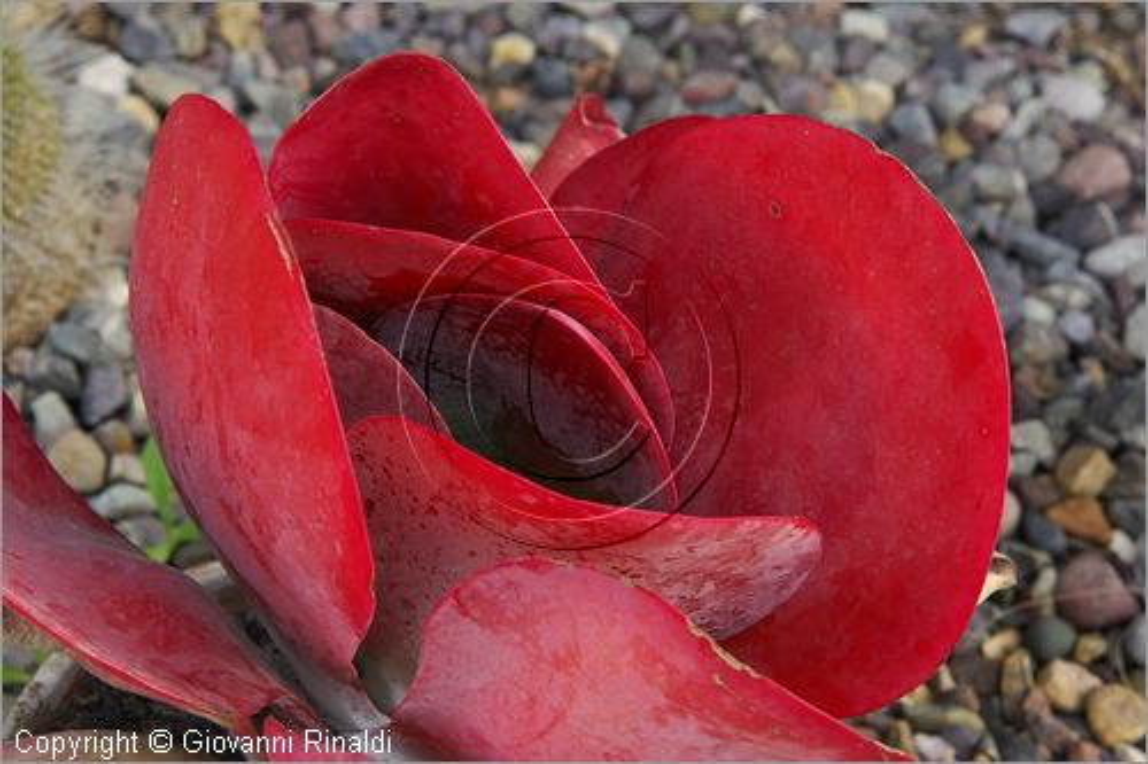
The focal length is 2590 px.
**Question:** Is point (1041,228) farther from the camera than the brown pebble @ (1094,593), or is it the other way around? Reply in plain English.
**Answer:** Point (1041,228) is farther.

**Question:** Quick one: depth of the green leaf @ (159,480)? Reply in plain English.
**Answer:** Close to 27.6 inches.

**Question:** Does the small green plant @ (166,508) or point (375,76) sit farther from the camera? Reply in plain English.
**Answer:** The more distant is the small green plant @ (166,508).

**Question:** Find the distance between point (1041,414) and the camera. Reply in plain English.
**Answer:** I'd estimate 32.6 inches.

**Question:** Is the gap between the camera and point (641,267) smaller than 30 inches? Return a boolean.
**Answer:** True

